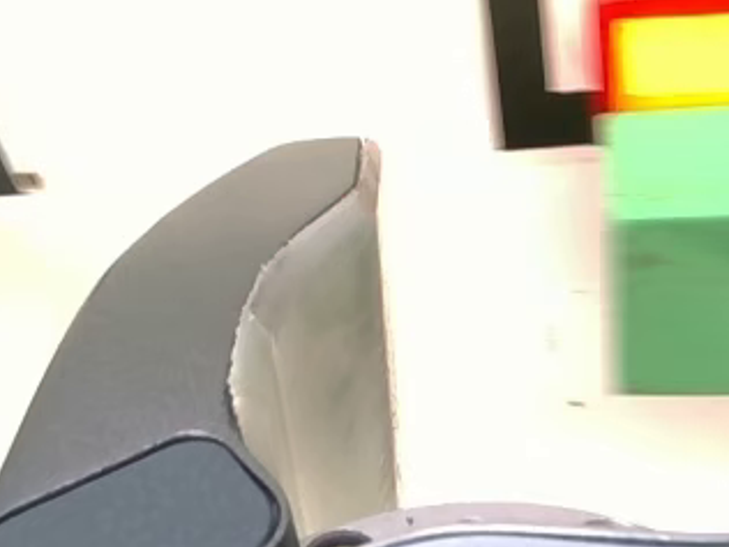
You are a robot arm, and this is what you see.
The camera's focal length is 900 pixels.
> What's the depth to the spot at (688,227) (millimeters)?
150 mm
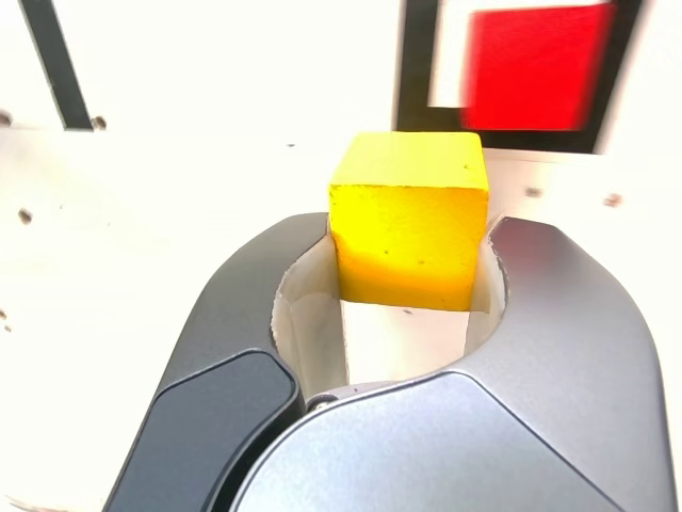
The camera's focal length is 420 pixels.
> What's the depth to the spot at (465,495) (millimeters)?
48 mm
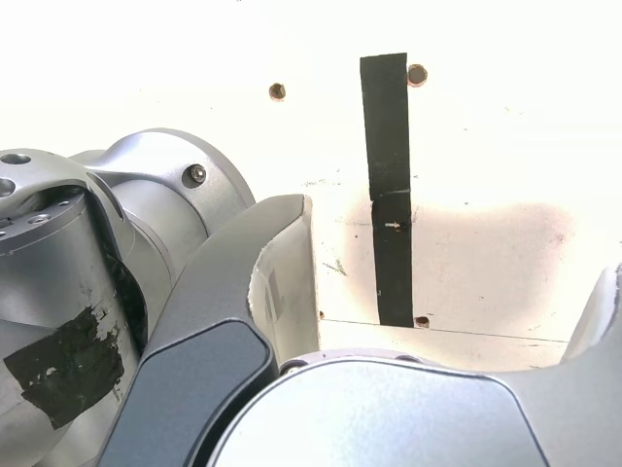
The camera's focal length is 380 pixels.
> What's the depth to the spot at (374,333) (millimeters)?
237 mm
